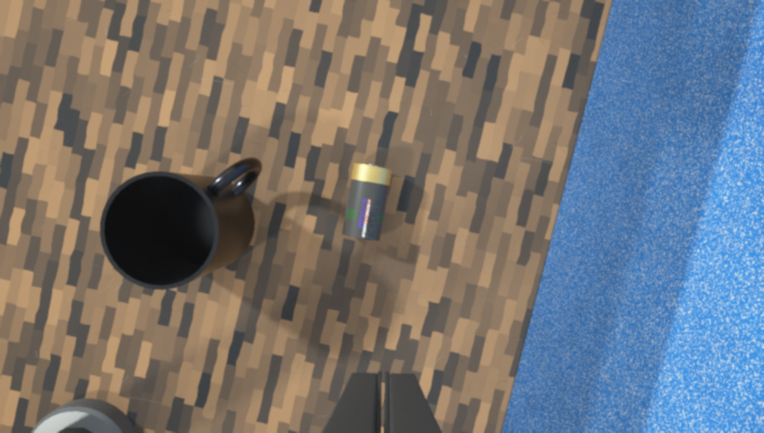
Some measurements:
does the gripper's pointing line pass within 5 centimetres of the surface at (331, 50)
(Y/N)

N

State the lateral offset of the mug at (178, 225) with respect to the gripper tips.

Just about 18.2 centimetres to the left.

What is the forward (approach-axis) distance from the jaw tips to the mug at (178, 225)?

Close to 28.8 centimetres.

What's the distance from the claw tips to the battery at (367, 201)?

27.5 centimetres away.

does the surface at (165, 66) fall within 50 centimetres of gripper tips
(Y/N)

Y

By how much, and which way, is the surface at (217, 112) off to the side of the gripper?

Maybe 14.9 centimetres to the left.

